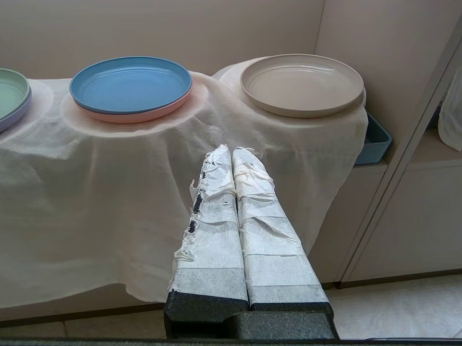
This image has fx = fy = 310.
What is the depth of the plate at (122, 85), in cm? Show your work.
True size ≈ 19.1 cm
Opposite edges: (69, 88), (191, 82)
Size in pixels = √((191 - 69)² + (88 - 82)²) = 122 px
Distance from the camera = focal length × true size / size in pixels = 310 × 19.1 / 122 = 48.5 cm
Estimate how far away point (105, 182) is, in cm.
42.9
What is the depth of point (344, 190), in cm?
51.8
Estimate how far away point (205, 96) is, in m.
0.502
